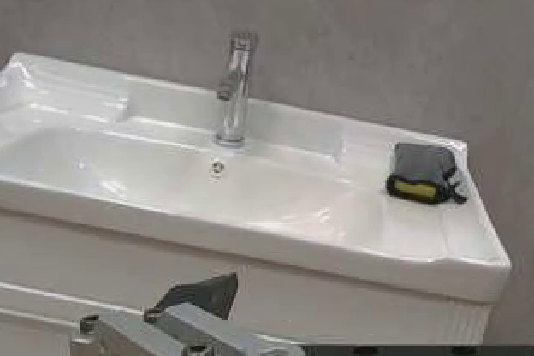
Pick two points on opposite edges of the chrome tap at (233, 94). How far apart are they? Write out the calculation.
Real size ≈ 19.3 cm
Edge pixels: (226, 146), (242, 31)
Size in pixels = √((242 − 226)² + (146 − 31)²) = 116 px
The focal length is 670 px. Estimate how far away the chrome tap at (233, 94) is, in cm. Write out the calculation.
Depth = focal length × real size ÷ size in pixels = 670 × 19.3 ÷ 116 = 111.5 cm
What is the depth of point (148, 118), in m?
1.135
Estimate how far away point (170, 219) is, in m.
0.705
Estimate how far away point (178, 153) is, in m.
1.059
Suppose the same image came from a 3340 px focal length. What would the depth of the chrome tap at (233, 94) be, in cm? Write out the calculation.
Depth = focal length × real size ÷ size in pixels = 3340 × 19.3 ÷ 116 = 555.7 cm
